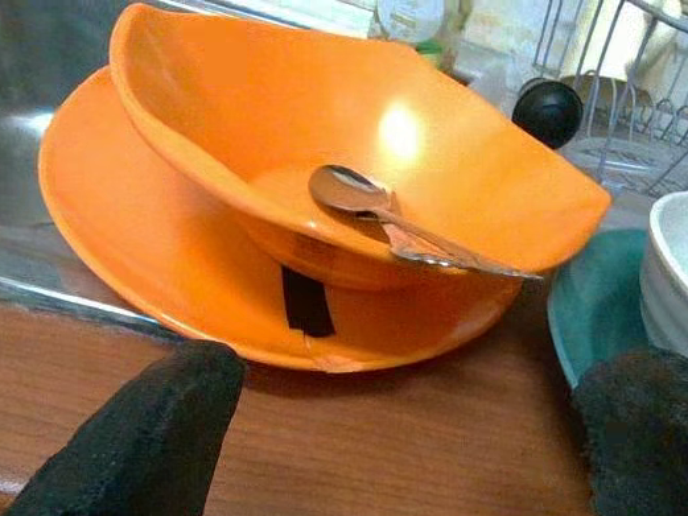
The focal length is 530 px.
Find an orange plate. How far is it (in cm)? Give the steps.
Pixel: (160, 240)
Edges: (43, 148), (437, 353)
Size in pixels = √((437 - 43)² + (353 - 148)²) = 444 px
Physical size ≈ 16.9 cm
Distance = focal length · physical size / size in pixels = 530 · 16.9 / 444 = 20.2 cm
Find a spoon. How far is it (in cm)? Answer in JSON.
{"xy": [340, 188], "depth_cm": 24.9}
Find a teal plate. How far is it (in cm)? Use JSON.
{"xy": [594, 296], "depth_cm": 22.5}
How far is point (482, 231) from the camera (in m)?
0.23
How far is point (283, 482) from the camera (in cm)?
15.2
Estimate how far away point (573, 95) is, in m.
0.34
